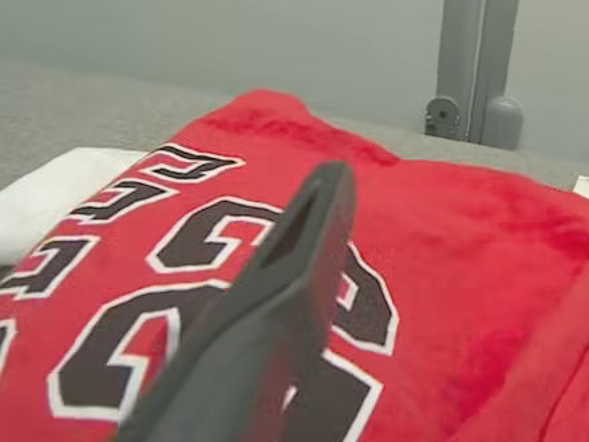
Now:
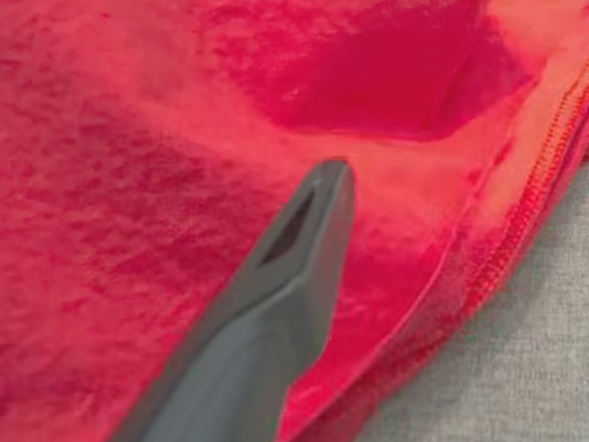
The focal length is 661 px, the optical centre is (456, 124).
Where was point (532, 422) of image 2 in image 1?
out of view
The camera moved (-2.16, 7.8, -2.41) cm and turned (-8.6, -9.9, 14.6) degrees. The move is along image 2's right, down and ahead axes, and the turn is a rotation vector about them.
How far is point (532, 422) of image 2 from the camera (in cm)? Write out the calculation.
Match in image 1: out of view, so can't triangulate
Depth by eye ≈ 15.5 cm
